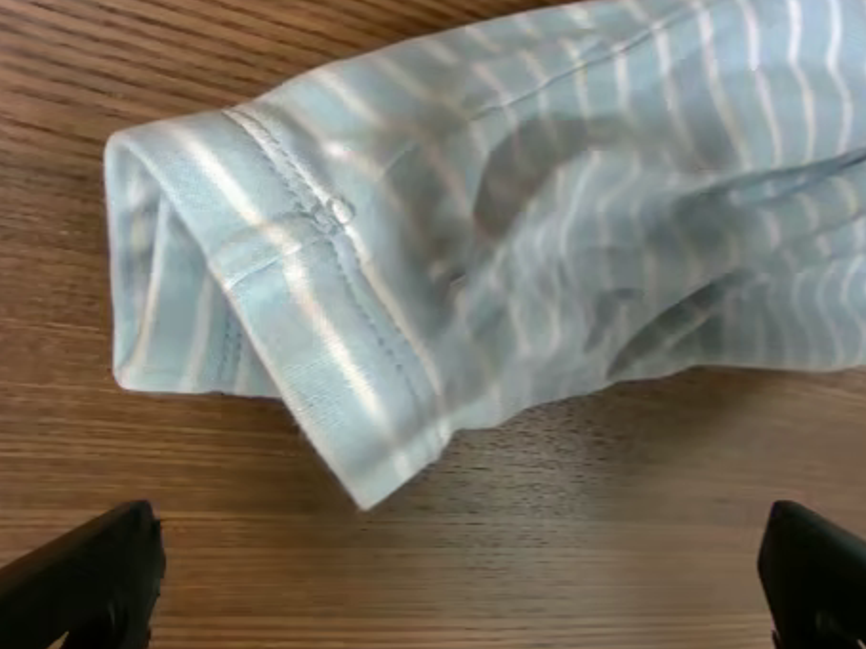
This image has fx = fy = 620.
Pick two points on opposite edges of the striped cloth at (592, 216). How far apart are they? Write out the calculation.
Physical span: about 9.6 cm
Endpoints: (540, 11), (634, 379)
Apparent span = sqrt((634 - 540)^2 + (379 - 11)^2) = 380 px
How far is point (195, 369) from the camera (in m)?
0.131
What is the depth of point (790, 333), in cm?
17.9
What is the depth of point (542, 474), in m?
0.190
